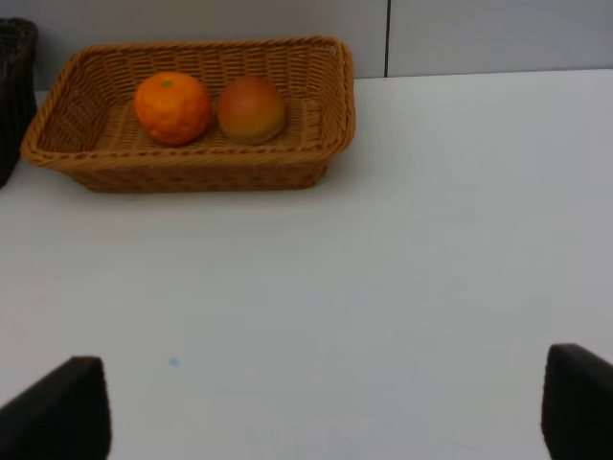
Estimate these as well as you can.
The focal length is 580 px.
Give me the depth of the surface at 287,242. Use centimeters. No need to be exact. Number only. 52
Determine whether the surface at 300,295 is located at a distance greater than 30 centimetres from the camera. yes
Work out how far the surface at 88,299 is from the camera's viewpoint. Use centimeters. No need to be exact. Number only. 49
